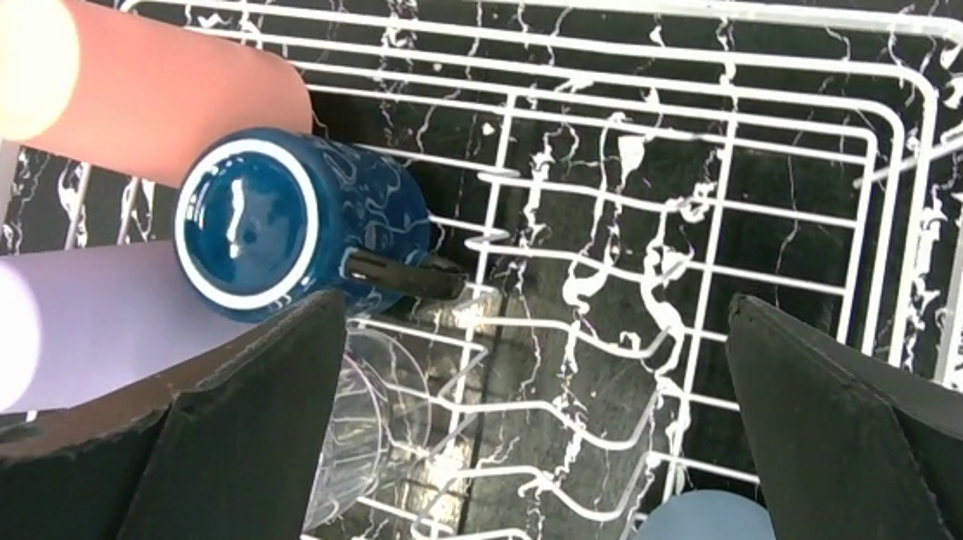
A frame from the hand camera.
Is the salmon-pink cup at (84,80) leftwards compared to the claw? yes
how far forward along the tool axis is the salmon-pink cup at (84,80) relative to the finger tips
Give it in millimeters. 126 millimeters
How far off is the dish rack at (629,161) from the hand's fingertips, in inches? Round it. 8 inches
